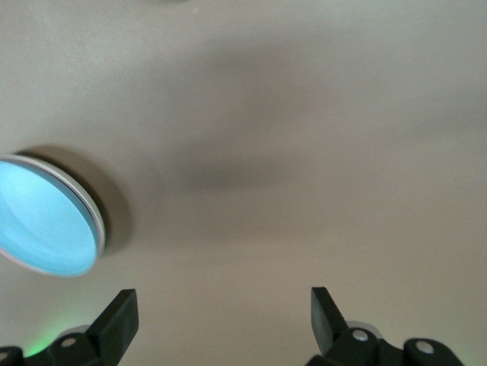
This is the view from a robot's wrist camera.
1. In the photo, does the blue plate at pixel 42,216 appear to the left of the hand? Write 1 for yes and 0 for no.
1
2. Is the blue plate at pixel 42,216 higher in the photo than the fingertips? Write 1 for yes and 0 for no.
1
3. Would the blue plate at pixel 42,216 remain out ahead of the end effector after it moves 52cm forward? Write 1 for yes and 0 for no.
0
